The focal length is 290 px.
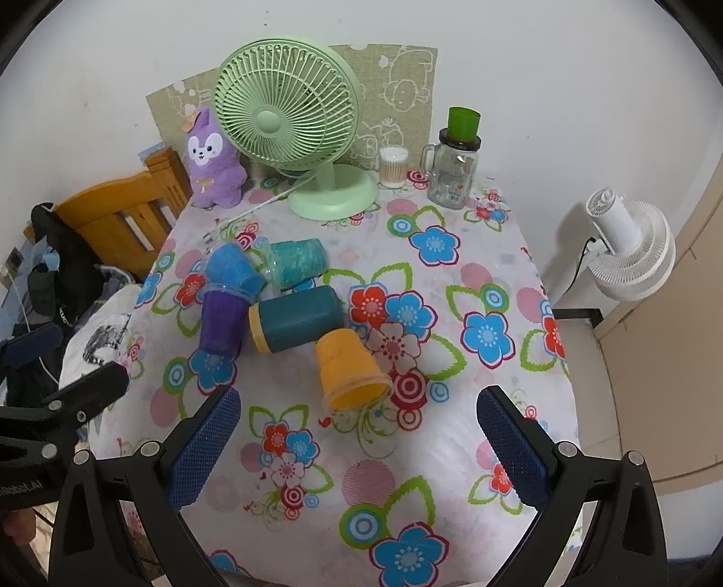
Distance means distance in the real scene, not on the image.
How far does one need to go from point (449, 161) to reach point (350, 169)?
210 mm

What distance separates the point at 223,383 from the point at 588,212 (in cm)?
80.0

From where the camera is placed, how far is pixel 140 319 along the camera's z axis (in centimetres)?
38.8

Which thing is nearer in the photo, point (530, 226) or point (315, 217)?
point (315, 217)

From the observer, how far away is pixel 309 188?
51.7cm

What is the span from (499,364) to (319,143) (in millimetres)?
369

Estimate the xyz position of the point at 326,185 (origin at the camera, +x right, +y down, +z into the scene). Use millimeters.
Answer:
(-65, -203, 503)

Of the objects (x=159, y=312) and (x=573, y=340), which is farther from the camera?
(x=573, y=340)

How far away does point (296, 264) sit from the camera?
1.214 ft

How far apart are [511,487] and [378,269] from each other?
1.158 ft

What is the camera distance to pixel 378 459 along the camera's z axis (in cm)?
27.5

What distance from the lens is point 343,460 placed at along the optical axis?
0.275 meters

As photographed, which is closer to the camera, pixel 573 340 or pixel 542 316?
pixel 542 316

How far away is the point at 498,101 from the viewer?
1.419 ft

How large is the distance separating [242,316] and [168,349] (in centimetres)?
15.9

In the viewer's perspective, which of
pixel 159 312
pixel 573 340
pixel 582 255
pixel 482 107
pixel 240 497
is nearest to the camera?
pixel 240 497

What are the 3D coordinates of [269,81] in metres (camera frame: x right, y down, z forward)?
(-0.105, -0.249, 0.251)

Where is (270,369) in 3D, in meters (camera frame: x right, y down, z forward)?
(-0.115, 0.096, 0.340)

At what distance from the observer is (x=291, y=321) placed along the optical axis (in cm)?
32.3

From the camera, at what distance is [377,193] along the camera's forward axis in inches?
20.84

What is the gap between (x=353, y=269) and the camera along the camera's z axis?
0.426 metres

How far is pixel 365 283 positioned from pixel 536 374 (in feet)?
0.899

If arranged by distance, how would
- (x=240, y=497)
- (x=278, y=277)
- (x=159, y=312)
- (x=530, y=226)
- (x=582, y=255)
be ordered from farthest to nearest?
(x=530, y=226)
(x=582, y=255)
(x=159, y=312)
(x=278, y=277)
(x=240, y=497)
